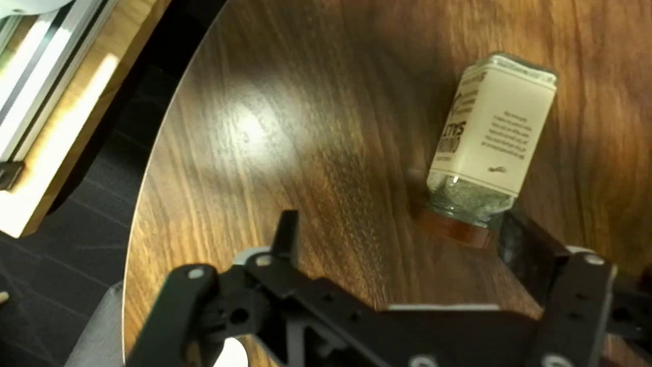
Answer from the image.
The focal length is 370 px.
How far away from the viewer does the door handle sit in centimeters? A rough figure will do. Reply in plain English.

I don't see the door handle anywhere in the frame.

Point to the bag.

I can't spot any bag.

